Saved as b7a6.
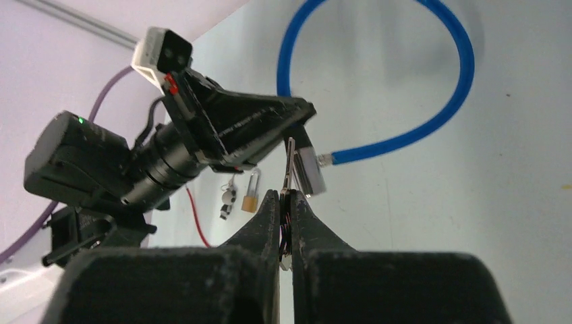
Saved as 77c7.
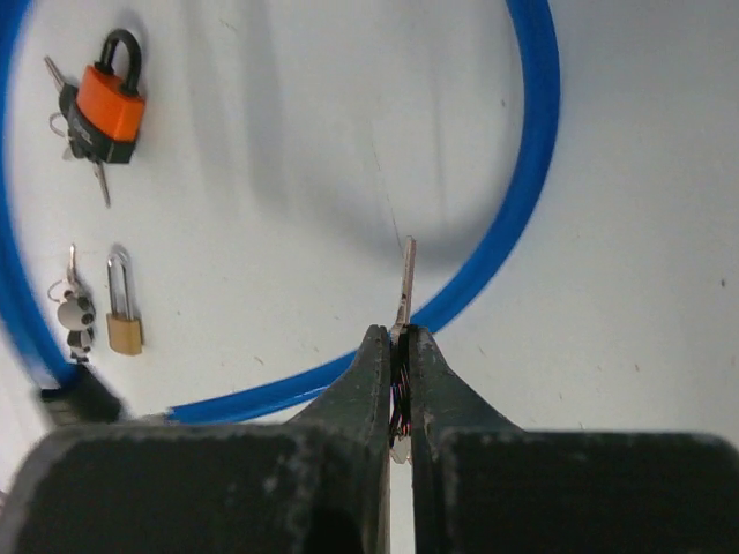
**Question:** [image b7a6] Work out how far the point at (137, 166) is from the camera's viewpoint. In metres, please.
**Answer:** 0.266

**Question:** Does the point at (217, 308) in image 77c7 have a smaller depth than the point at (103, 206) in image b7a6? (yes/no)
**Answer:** No

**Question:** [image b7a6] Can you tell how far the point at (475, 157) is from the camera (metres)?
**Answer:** 0.295

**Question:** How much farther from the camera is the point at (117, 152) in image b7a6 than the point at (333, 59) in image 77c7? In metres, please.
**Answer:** 0.034

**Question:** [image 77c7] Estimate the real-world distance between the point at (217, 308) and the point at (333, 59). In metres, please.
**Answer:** 0.167

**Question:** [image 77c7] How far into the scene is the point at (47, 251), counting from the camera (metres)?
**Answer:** 0.425

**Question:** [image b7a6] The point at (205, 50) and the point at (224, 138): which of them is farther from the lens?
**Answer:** point at (205, 50)

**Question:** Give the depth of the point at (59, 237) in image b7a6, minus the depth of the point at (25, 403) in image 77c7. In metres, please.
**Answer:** -0.263

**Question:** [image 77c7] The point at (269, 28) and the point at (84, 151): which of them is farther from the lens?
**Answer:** point at (84, 151)

